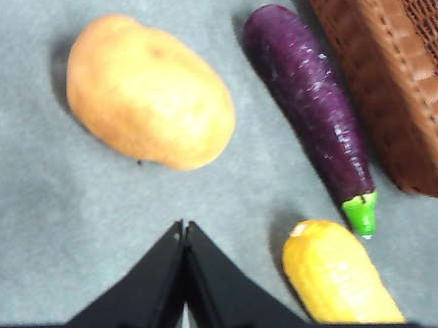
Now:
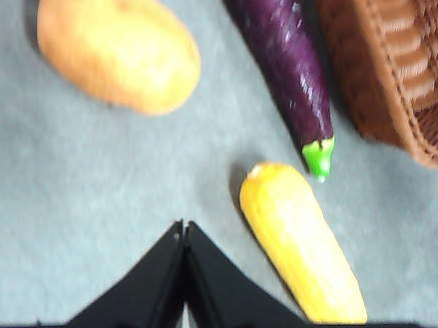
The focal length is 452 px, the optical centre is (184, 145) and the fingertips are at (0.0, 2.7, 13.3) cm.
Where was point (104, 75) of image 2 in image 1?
[138, 126]
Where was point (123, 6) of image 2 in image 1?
[157, 53]
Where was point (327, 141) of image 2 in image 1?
[369, 193]
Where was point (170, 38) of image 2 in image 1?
[205, 85]
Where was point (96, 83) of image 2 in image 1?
[128, 137]
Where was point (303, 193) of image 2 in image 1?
[355, 253]
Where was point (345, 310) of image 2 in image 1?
out of view
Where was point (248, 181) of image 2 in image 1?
[292, 242]
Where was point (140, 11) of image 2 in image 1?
[173, 58]
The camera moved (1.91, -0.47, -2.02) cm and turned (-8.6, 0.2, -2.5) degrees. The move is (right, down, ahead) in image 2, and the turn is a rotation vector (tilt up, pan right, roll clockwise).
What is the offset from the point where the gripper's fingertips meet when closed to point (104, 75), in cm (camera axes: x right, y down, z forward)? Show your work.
In image 1: (138, 126)
Lens distortion: small
Corrected for the turn = (138, 126) rotated by (8.6, -0.2, 2.5) degrees = (138, 55)
Parallax in x = 138 - 104 = 34 px
Pixels from centre = 138 - 184 = -46 px
Depth = (focal length × move right - pixels from centre × move ahead) / parallax = (452 × 1.91 - (-46) × (-2.02)) / 34 = (863.32 - 92.92) / 34 = 770.4 / 34 = 22.7 cm
Right of the camera = (x - centre x) × depth / focal length = (104 - 184) × 22.7 / 452 = -4.0 cm
Down from the camera = (y - centre y) × depth / focal length = (75 - 145) × 22.7 / 452 = -3.5 cm
Offset = (right, down, depth) - fingertips = (-4.0, -3.5, 22.7) - (0.0, 2.7, 13.3) = (-4.0, -6.2, 9.4) cm
Is that point where the fingertips would close? no
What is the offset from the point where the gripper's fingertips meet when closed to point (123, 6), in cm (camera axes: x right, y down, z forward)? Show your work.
In image 1: (157, 53)
Lens distortion: small
Corrected for the turn = (157, 53) rotated by (8.6, -0.2, 2.5) degrees = (160, -22)
Parallax in x = 160 - 123 = 37 px
Pixels from centre = 160 - 184 = -24 px
Depth = (focal length × move right - pixels from centre × move ahead) / parallax = (452 × 1.91 - (-24) × (-2.02)) / 37 = (863.32 - 48.48) / 37 = 814.84 / 37 = 22.0 cm
Right of the camera = (x - centre x) × depth / focal length = (123 - 184) × 22.0 / 452 = -3.0 cm
Down from the camera = (y - centre y) × depth / focal length = (6 - 145) × 22.0 / 452 = -6.8 cm
Offset = (right, down, depth) - fingertips = (-3.0, -6.8, 22.0) - (0.0, 2.7, 13.3) = (-3.0, -9.5, 8.7) cm
Is that point where the fingertips would close? no
